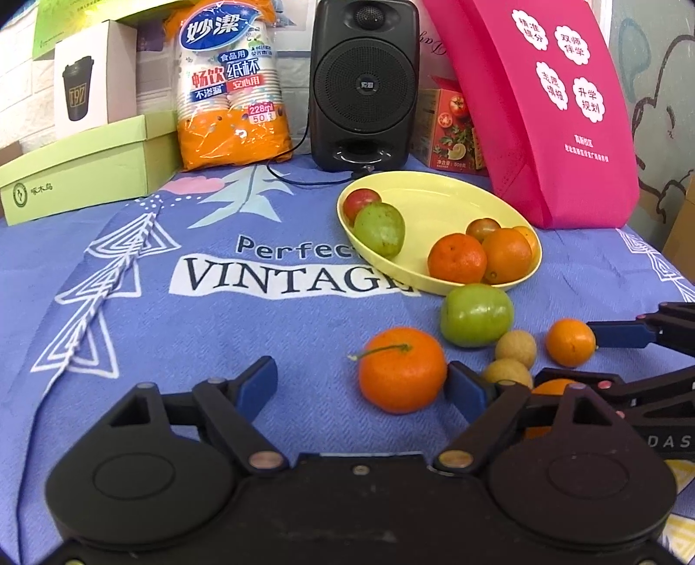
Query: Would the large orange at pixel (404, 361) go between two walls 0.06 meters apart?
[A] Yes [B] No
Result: [A] Yes
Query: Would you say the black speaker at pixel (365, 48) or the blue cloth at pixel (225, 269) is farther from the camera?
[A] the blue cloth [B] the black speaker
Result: [B] the black speaker
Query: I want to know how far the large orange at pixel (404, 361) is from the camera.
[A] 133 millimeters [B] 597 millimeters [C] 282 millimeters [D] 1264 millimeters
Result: [A] 133 millimeters
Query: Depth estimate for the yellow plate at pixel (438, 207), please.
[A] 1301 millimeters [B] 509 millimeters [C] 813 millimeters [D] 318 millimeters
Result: [D] 318 millimeters
